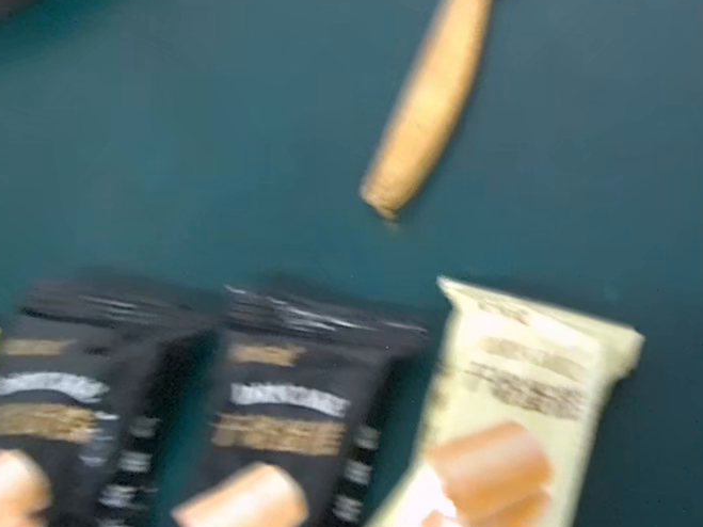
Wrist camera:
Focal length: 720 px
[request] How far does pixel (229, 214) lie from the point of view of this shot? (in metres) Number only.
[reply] 0.251
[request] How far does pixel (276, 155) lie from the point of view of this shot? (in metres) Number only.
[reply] 0.260
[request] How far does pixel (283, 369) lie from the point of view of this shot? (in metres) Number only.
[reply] 0.201
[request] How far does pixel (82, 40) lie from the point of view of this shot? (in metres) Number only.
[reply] 0.305
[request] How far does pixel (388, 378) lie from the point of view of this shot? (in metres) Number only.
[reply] 0.198
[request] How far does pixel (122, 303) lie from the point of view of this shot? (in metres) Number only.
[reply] 0.228
